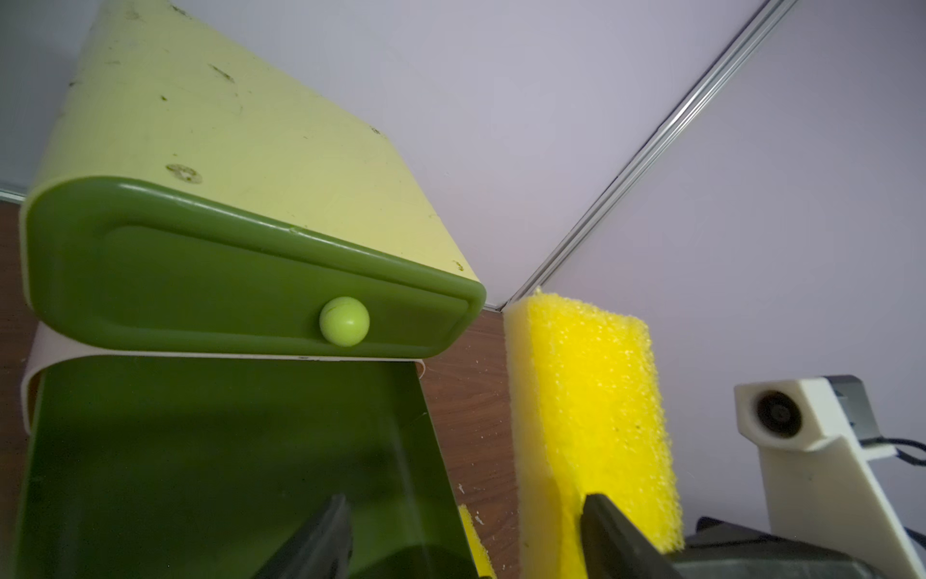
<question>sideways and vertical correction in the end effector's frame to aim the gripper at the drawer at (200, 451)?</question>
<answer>Left by 18.8 centimeters; down by 10.3 centimeters</answer>
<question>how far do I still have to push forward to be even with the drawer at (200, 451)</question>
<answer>10.1 centimeters</answer>
